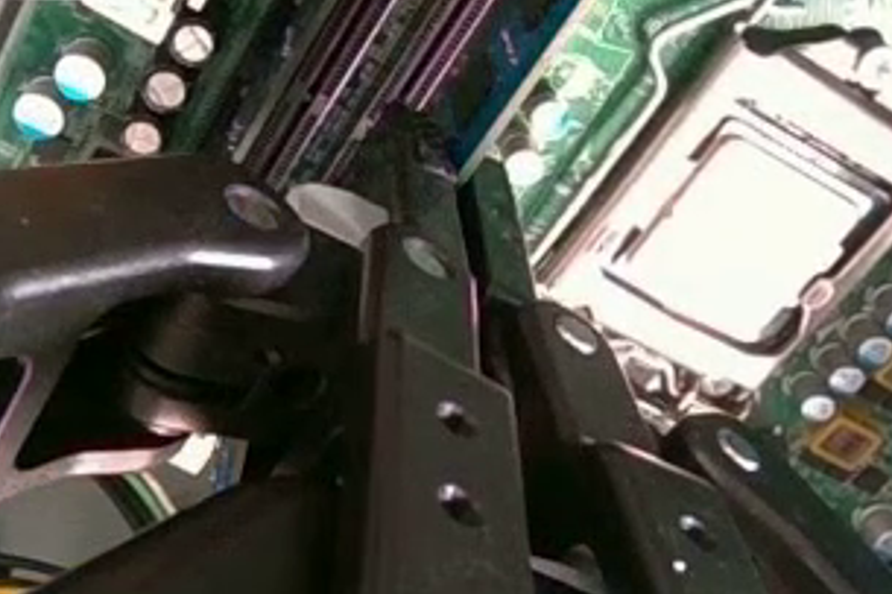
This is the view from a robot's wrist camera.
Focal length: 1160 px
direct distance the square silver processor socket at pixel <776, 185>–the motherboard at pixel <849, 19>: 1 inch
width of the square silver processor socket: 2 inches
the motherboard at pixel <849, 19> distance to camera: 7 inches
